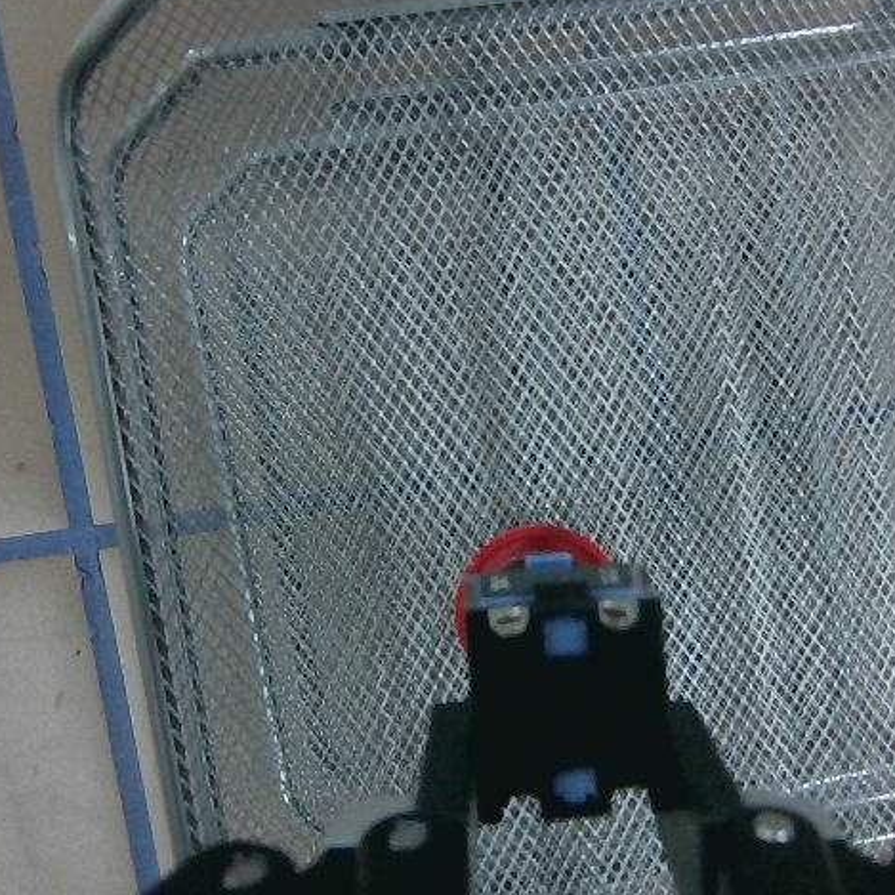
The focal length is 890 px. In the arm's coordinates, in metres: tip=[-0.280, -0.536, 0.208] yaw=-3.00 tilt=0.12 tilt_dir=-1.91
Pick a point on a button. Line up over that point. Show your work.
Button: pixel (554, 647)
Where the gripper would land: (563, 756)
Gap right in the picture ≈ -0.004 m
Gap up in the picture ≈ 0.026 m
Picture right, in the arm's axes = (cos(yaw), sin(yaw)) = (cos(-3.00), sin(-3.00)) = (-0.990, -0.141)
Picture up, in the arm's axes = (-sin(yaw), cos(yaw)) = (0.141, -0.990)
Move = gap right × picture right + gap up × picture up = -0.004 × (-0.990, -0.141) + 0.026 × (0.141, -0.990) = (0.008, -0.025) m
Goal = tip + move = (-0.280, -0.536) + (0.008, -0.025) = (-0.272, -0.561) m
Distance to move = √(0.008² + (-0.025)²) = 0.026 m
Lined up before moving (within 0.02 m)? 0.026 ≥ 0.02, so no
